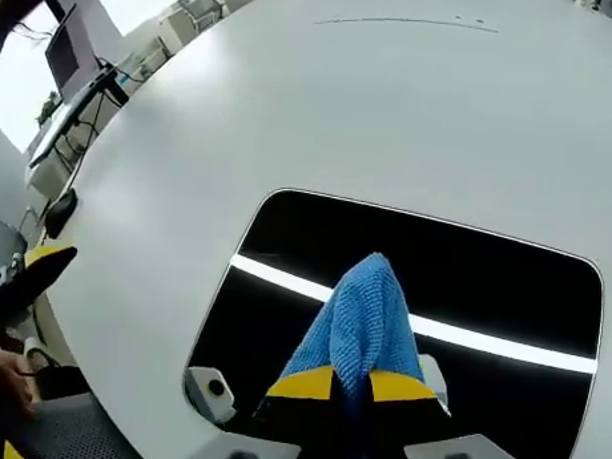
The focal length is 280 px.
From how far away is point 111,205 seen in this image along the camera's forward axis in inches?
11.45

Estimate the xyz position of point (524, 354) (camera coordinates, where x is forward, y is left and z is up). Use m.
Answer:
(0.095, -0.106, -0.061)

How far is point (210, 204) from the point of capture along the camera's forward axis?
21.9 cm

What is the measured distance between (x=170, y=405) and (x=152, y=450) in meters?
0.048

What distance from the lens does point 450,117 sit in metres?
0.188

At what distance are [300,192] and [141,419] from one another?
208 mm

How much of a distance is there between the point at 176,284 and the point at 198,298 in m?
0.028

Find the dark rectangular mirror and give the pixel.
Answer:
[507, 293]

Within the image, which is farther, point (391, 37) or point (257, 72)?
point (257, 72)

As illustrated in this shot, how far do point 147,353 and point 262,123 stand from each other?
0.223m

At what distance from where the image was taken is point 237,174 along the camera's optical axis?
22.6 centimetres

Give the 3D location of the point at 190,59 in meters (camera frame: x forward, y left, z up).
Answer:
(0.508, 0.268, 0.383)

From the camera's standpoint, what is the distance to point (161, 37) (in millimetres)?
3135

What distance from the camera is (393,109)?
210 mm

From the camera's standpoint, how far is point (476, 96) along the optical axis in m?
0.193

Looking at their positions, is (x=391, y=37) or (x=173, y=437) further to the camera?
(x=391, y=37)

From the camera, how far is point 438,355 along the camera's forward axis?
4.43 inches

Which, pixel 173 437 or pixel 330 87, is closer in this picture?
pixel 173 437
